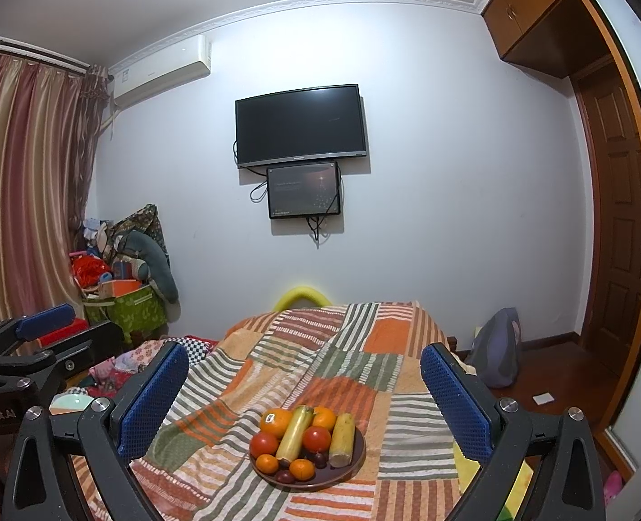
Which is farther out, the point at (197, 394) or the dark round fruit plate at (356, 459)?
the point at (197, 394)
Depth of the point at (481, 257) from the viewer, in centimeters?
about 145.7 centimeters
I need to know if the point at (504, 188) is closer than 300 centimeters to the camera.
yes
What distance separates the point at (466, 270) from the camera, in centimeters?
about 148.0 centimeters
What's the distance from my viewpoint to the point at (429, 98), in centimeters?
about 134.7 centimeters
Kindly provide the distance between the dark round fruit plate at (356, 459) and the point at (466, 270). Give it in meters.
about 1.410 meters
